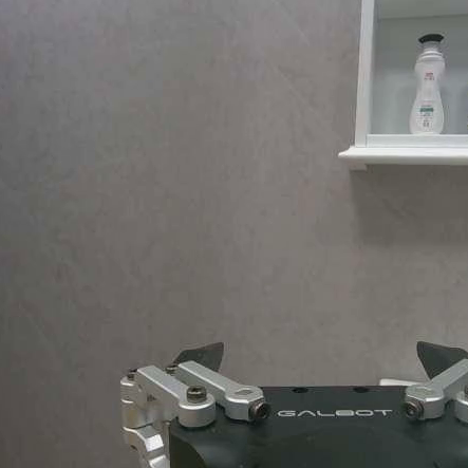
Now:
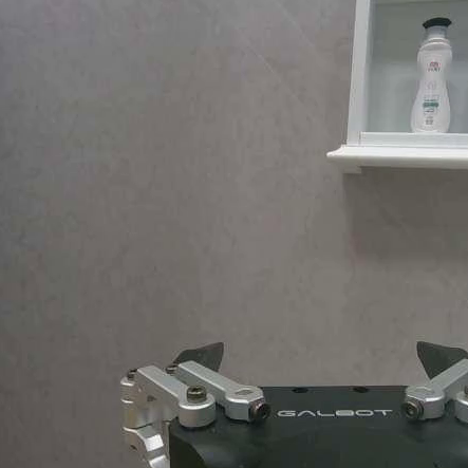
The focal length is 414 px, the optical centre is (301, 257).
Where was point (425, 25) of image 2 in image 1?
[421, 40]
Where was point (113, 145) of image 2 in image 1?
[140, 147]
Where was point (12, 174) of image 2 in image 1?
[45, 176]
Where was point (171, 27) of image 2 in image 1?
[192, 40]
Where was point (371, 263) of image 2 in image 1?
[376, 249]
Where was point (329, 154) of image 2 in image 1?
[340, 154]
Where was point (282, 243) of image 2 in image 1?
[297, 233]
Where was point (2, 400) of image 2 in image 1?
[40, 383]
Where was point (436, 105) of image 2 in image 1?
[432, 109]
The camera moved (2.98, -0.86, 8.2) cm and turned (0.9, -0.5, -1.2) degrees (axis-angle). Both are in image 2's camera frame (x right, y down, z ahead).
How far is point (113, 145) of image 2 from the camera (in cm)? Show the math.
Match in image 1: (140, 147)
Lens distortion: small
With the camera's turn undone = (140, 147) rotated by (-0.9, 0.5, 1.2) degrees = (147, 151)
Shift in x = 147 - 113 = 34 px
Pixels from centre = 147 - 301 = -154 px
Depth = (focal length × move right - pixels from centre × move ahead) / shift = (414 × 2.98 - (-154) × 8.2) / 34 = (1233.72 - (-1262.8)) / 34 = 2496.52 / 34 = 73.4 cm
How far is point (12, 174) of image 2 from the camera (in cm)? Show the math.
Match in image 1: (45, 176)
Lens distortion: too large to triangulate
Estimated depth ≈ 78.8 cm
